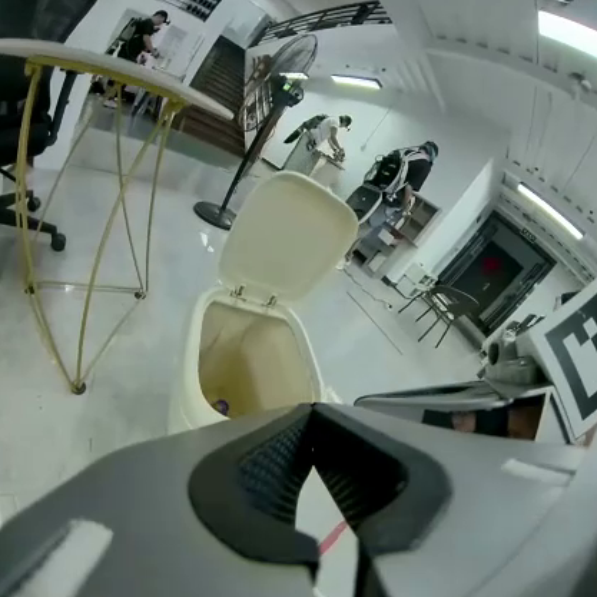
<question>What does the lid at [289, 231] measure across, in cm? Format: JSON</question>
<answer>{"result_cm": 18.2}</answer>
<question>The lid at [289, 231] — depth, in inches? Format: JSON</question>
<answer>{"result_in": 12.9}</answer>
